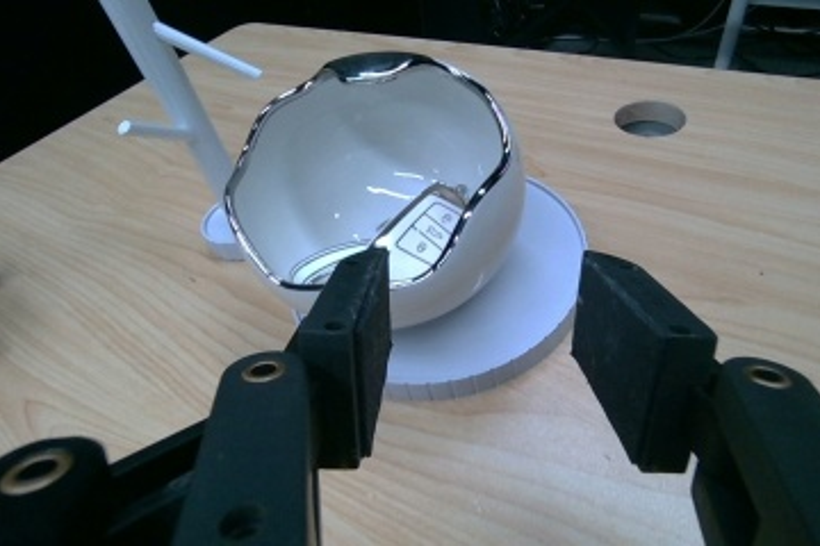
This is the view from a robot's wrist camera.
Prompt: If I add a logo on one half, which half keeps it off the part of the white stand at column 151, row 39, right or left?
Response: right

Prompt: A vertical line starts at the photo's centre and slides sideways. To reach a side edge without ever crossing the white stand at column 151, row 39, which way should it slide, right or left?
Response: right

